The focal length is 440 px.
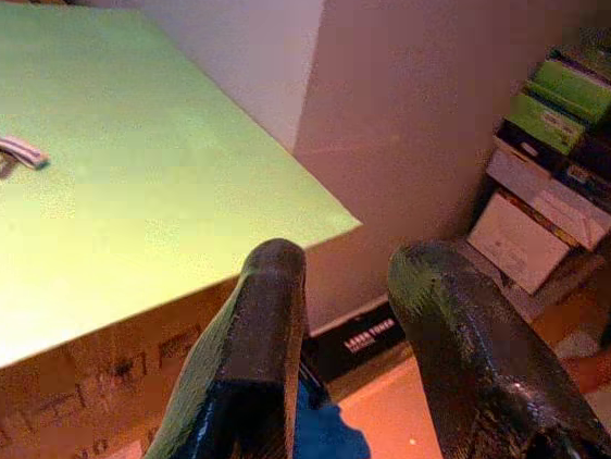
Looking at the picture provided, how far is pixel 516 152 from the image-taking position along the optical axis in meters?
0.743

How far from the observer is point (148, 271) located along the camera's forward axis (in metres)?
0.335

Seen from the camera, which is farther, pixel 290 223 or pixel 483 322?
pixel 290 223

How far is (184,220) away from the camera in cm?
38.4

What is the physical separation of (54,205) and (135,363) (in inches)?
5.76

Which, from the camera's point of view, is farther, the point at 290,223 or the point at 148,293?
the point at 290,223

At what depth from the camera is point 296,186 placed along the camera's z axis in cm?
45.9

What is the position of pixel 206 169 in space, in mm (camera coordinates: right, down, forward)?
(-100, -61, 450)

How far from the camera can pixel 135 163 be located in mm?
429

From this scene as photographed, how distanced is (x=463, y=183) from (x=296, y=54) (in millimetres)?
486

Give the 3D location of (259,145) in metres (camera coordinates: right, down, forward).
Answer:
(-0.052, -0.096, 0.506)

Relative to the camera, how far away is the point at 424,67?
1.730ft

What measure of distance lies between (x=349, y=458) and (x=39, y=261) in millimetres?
649

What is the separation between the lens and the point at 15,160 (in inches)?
15.51

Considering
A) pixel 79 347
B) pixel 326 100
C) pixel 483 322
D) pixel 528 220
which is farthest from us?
pixel 528 220

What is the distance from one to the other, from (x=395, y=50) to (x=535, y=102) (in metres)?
0.352

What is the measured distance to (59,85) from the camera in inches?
20.09

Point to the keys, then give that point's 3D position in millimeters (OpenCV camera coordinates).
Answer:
(4, 148), at (-263, -71, 393)
